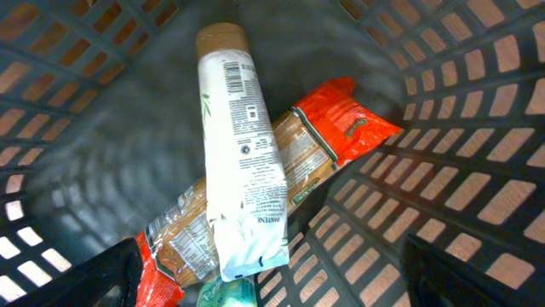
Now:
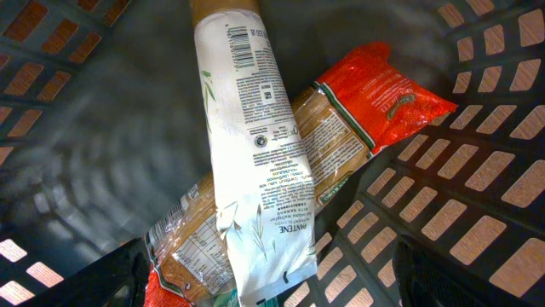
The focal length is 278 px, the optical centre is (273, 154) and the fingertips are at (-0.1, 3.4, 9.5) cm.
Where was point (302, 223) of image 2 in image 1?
[276, 216]
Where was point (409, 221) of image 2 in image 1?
[374, 228]
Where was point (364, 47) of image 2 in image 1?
[331, 81]
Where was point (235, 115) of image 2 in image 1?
[226, 128]
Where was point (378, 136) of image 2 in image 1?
[340, 150]
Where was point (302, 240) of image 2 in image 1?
[276, 230]
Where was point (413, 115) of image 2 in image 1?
[368, 135]
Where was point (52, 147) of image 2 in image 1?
[73, 151]
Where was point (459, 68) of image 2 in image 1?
[408, 100]
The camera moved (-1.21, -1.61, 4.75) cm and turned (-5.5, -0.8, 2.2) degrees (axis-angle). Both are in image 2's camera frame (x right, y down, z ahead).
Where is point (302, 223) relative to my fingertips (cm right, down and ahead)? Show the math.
Same point in image 1: (276, 216)
Lens distortion: small
With the camera's turn undone = (276, 216) rotated by (5.5, 0.8, -2.2) degrees = (282, 188)
Shift in y = 188 - 223 = -35 px
Pixels from centre = 188 - 154 = 34 px
Depth = (focal length * move down - pixels from centre * move ahead) / shift = (278 * (-1.61) - 34 * 4.75) / (-35) = (-447.58 - 161.5) / (-35) = -609.08 / (-35) = 17.4 cm
Right of the camera = (x - centre x) * depth / focal length = (302 - 273) * 17.4 / 278 = 1.8 cm
Down from the camera = (y - centre y) * depth / focal length = (223 - 154) * 17.4 / 278 = 4.3 cm
Offset = (right, down, depth) - fingertips = (1.8, 4.3, 17.4) - (-0.1, 3.4, 9.5) = (1.9, 0.9, 7.9) cm
Between the fingers? no
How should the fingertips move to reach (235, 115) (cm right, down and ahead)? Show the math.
Same point in image 1: (226, 128)
Lens distortion: small
With the camera's turn undone = (226, 128) rotated by (5.5, 0.8, -2.2) degrees = (228, 103)
Shift in y = 103 - 115 = -12 px
Pixels from centre = 103 - 154 = -51 px
Depth = (focal length * move down - pixels from centre * move ahead) / shift = (278 * (-1.61) - (-51) * 4.75) / (-12) = (-447.58 - (-242.25)) / (-12) = -205.33 / (-12) = 17.1 cm
Right of the camera = (x - centre x) * depth / focal length = (235 - 273) * 17.1 / 278 = -2.3 cm
Down from the camera = (y - centre y) * depth / focal length = (115 - 154) * 17.1 / 278 = -2.4 cm
Offset = (right, down, depth) - fingertips = (-2.3, -2.4, 17.1) - (-0.1, 3.4, 9.5) = (-2.2, -5.8, 7.6) cm
Between the fingers? no
